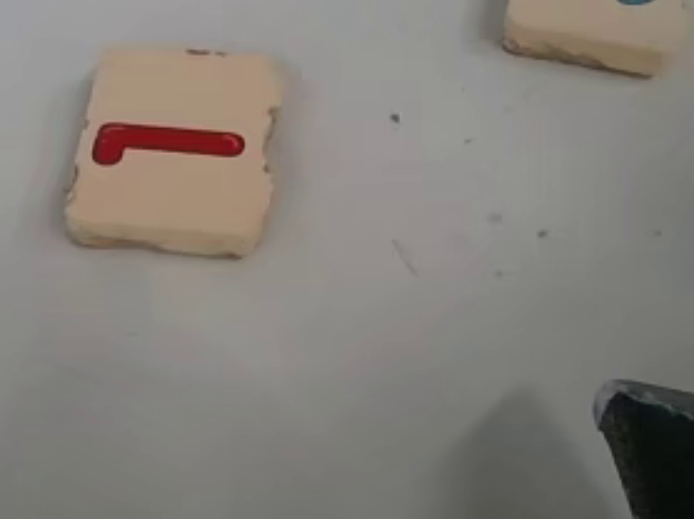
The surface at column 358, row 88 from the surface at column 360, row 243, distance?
3.1 cm
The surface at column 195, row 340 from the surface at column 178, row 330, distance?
0.3 cm
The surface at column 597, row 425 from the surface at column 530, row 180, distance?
4.5 cm
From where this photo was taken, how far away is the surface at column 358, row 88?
15.4 cm
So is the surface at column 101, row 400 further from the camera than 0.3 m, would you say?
No
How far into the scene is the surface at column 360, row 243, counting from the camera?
13.3 cm
